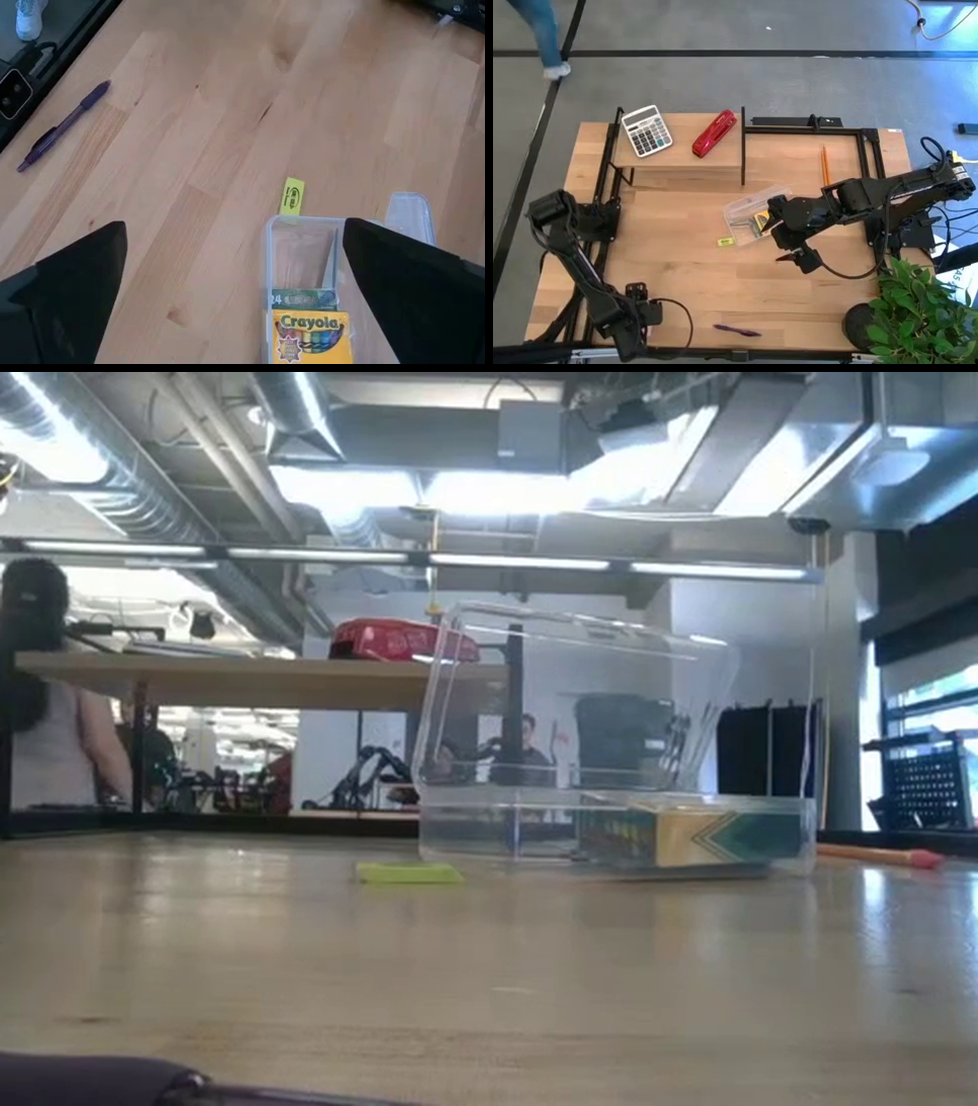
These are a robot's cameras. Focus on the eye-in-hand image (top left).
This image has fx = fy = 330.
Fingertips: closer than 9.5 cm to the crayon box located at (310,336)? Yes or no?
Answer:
No.
